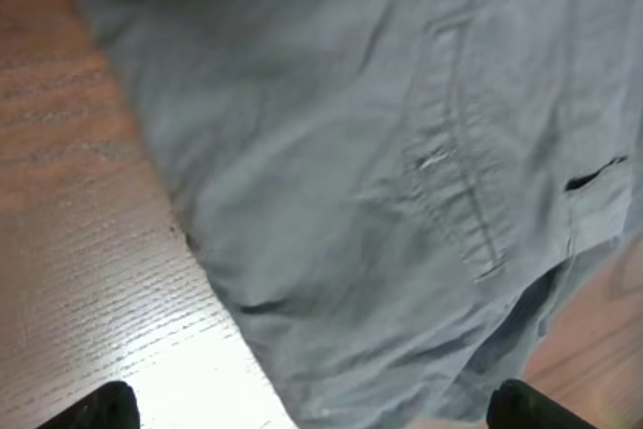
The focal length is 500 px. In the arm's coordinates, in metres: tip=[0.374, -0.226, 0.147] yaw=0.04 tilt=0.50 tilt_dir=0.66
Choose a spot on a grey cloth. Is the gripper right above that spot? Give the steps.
Grey cloth: at (389, 99)
Going straight down, the gripper lands at: (179, 247)
Error right in the picture ≈ 0.107 m
Error up in the picture ≈ 0.072 m
Picture right, in the arm's axes = (cos(yaw), sin(yaw)) = (cos(0.04), sin(0.04)) = (0.999, 0.040)
Picture up, in the arm's axes = (-sin(yaw), cos(yaw)) = (-0.040, 0.999)
Move = error right · picture right + error up · picture up = 0.107 · (0.999, 0.040) + 0.072 · (-0.040, 0.999) = (0.104, 0.076) m
New position = tip + move = (0.374, -0.226) + (0.104, 0.076) = (0.478, -0.150) m
Distance to move = √(0.104² + 0.076²) = 0.129 m
Lined up (within 0.02 m)? 0.129 ≥ 0.02, so no
